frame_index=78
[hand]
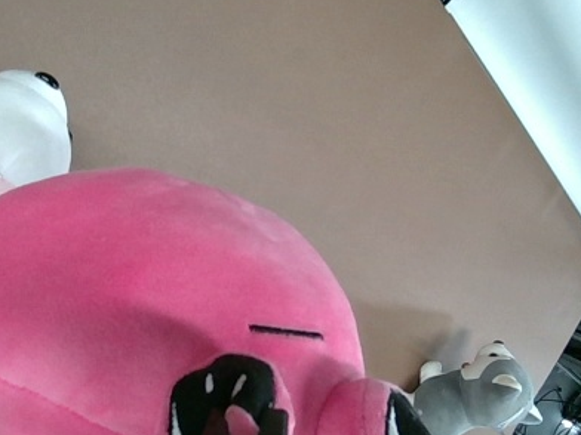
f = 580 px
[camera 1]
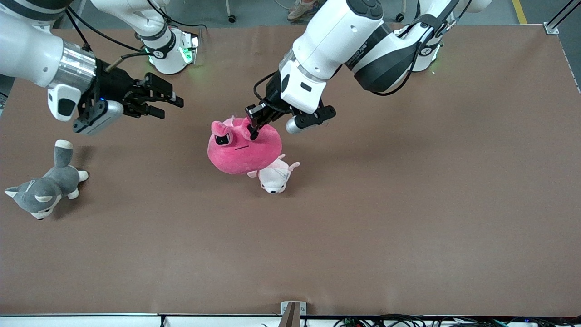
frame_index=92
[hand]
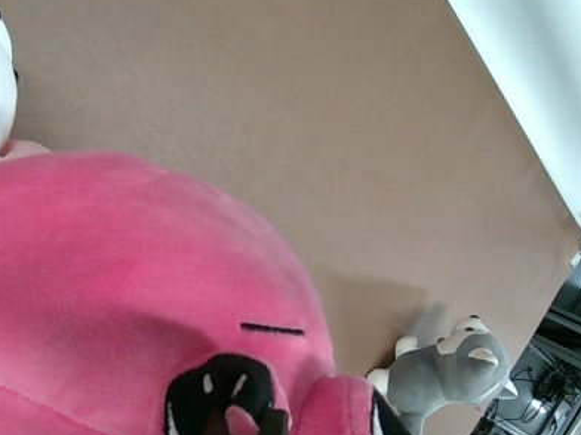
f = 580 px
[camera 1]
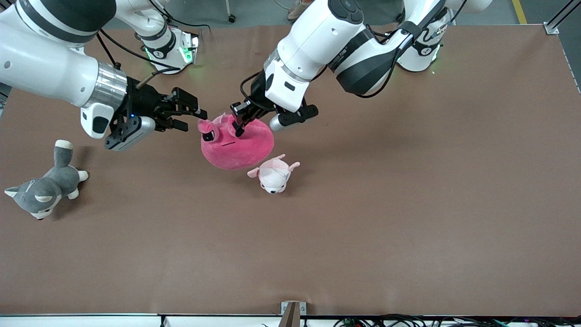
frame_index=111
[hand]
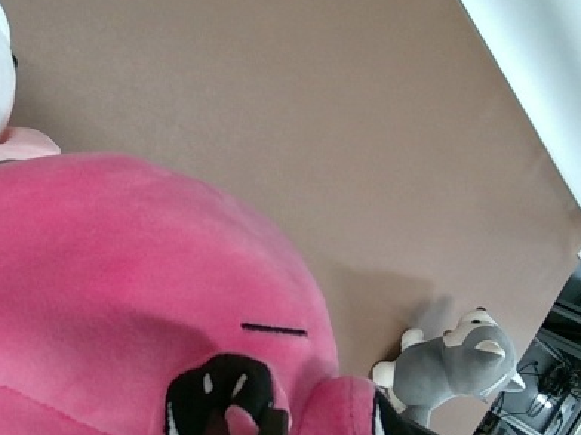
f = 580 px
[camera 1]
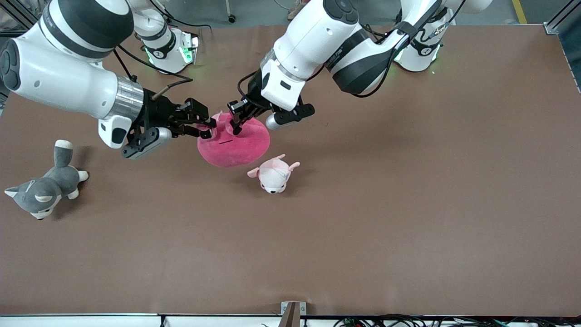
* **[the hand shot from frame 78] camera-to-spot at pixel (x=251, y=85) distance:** 0.61 metres
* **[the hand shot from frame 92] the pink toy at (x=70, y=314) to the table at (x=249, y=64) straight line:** 0.45 metres
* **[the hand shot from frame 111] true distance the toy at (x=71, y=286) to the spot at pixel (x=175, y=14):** 0.40 metres
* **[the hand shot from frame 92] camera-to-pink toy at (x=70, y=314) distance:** 0.19 metres
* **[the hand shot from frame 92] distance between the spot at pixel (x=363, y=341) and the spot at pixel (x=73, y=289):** 0.70 metres
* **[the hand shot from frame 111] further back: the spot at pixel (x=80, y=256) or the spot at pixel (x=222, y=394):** the spot at pixel (x=80, y=256)
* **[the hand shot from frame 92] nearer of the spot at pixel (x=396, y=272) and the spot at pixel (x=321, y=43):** the spot at pixel (x=321, y=43)
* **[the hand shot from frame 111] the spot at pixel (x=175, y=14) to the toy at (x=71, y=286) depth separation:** 0.34 metres
